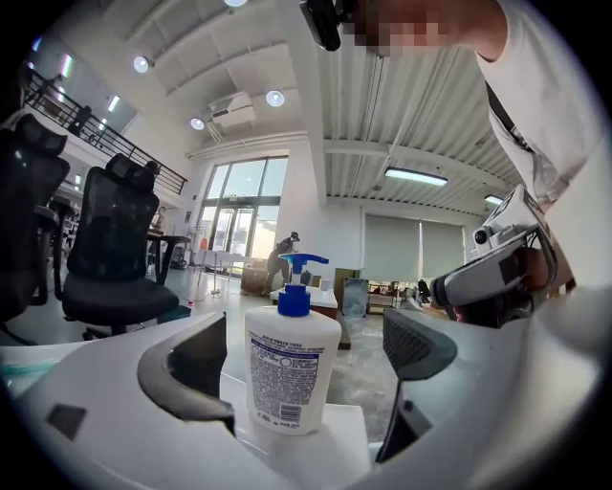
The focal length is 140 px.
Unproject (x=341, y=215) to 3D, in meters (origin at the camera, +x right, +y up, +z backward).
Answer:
(1.035, 0.776, -4.025)

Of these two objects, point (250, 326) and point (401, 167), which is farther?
point (401, 167)

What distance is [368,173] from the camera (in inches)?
113.14

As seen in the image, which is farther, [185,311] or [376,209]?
[376,209]

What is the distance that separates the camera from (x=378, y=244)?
151.68 inches

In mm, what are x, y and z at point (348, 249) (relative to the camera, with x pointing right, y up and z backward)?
(1167, -175, -3835)

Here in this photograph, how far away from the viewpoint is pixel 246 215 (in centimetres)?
479.2

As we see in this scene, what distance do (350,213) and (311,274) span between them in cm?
203.1

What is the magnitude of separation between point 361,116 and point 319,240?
298.7 cm

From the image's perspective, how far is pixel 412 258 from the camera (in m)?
3.63

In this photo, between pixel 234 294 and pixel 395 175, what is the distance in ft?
12.23

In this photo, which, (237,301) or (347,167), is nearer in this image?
(237,301)

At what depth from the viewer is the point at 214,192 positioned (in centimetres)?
524.2

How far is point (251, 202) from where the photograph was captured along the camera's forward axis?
4821 millimetres

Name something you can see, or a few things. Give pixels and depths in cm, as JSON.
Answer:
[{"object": "bottle", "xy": [292, 367], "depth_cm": 10.1}]

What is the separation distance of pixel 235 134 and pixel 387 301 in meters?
8.06

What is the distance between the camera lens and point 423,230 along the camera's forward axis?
12.186 ft

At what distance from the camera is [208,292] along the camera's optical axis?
2.33m
